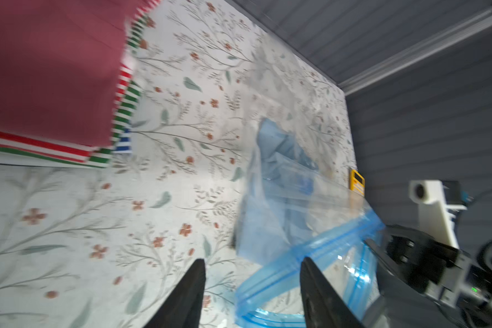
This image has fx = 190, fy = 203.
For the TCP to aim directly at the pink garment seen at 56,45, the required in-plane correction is 17.6 cm left and 10.0 cm up.
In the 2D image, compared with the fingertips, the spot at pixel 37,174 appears higher.
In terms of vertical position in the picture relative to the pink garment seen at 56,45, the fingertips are further down.
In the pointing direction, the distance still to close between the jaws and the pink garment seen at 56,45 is 13.0 cm.
